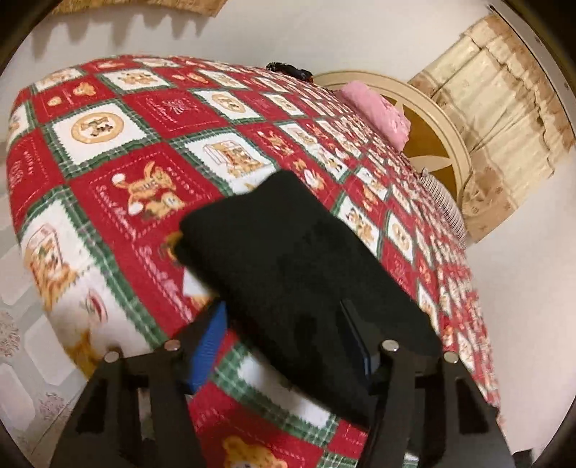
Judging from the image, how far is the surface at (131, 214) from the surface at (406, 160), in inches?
66.7 in.
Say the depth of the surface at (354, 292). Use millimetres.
165 mm.
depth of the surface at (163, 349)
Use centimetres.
7.0 cm.
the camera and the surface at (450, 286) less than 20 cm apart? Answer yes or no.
No.
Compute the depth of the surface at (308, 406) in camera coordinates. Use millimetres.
112 mm.
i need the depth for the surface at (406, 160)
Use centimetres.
133.6 cm.
